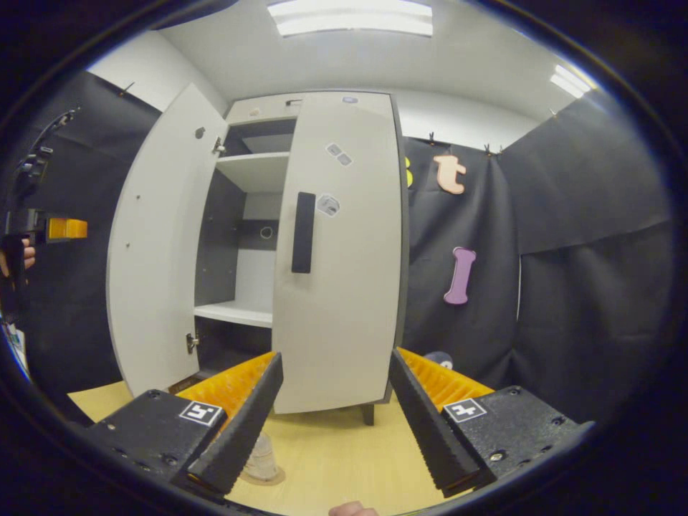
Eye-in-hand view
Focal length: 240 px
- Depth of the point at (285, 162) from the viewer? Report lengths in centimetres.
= 55.4
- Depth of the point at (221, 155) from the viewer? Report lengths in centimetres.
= 52.5
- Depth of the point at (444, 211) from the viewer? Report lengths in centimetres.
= 107.8
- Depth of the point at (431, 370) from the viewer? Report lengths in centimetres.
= 10.9
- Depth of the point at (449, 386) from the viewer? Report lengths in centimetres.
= 8.9
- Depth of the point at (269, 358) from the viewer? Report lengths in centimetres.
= 13.4
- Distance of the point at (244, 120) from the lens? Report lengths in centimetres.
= 51.8
